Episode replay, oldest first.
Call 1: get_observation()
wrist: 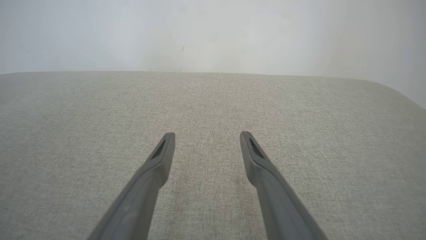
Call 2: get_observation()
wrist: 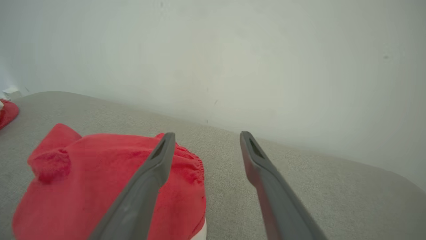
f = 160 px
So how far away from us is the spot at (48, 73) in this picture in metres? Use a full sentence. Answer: From the lens, the spot at (48, 73) is about 0.679 meters away.
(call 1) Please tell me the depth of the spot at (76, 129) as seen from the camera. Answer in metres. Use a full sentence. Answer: From where the picture was taken, the spot at (76, 129) is about 0.193 meters away.
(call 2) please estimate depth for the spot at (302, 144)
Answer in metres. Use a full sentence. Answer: From the lens, the spot at (302, 144) is about 0.523 meters away.
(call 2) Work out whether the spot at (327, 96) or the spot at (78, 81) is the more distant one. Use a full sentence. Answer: Of the spot at (327, 96) and the spot at (78, 81), the one farther from the camera is the spot at (78, 81).
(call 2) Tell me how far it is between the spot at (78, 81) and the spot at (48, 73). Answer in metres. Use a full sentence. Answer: The actual distance between the spot at (78, 81) and the spot at (48, 73) is close to 0.172 meters.
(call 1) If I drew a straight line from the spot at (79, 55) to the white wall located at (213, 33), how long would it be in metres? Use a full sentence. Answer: Measured in 3D, the distance from the spot at (79, 55) to the white wall located at (213, 33) is 0.442 meters.
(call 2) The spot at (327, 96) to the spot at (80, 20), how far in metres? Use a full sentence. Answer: In the real scene, the spot at (327, 96) and the spot at (80, 20) are separated by 0.798 meters, point to point.
